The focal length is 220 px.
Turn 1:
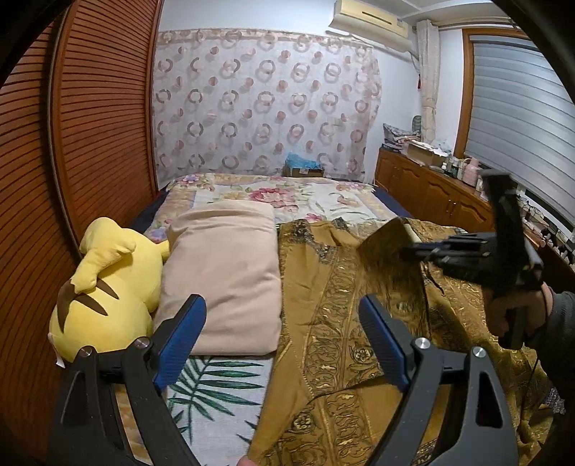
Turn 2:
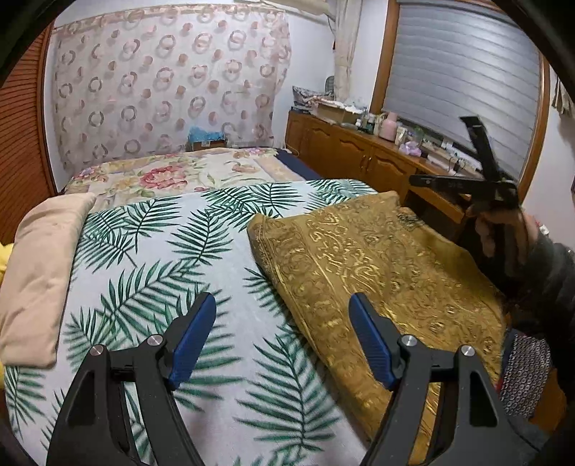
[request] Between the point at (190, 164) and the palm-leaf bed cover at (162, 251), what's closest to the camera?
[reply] The palm-leaf bed cover at (162, 251)
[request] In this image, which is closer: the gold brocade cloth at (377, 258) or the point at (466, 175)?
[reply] The gold brocade cloth at (377, 258)
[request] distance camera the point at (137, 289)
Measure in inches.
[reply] Approximately 7.1 in
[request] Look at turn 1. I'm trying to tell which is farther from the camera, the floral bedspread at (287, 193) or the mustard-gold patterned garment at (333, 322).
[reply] The floral bedspread
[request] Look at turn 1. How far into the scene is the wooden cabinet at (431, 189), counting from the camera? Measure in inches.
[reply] Approximately 57.9 in
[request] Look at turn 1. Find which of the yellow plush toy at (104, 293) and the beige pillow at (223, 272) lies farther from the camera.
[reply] The yellow plush toy
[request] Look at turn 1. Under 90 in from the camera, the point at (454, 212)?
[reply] Yep
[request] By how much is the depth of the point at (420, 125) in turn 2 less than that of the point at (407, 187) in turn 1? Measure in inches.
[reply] 16.2 in
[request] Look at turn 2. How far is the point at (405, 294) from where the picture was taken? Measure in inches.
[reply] Approximately 7.7 in
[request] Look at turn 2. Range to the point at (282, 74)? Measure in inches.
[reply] Approximately 67.7 in
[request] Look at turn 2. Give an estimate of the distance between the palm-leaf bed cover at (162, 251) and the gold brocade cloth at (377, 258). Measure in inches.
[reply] Approximately 9.2 in
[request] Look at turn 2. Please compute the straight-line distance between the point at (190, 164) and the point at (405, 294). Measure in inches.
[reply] Approximately 47.6 in
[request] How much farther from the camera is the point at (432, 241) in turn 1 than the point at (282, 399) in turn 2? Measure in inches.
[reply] 10.1 in
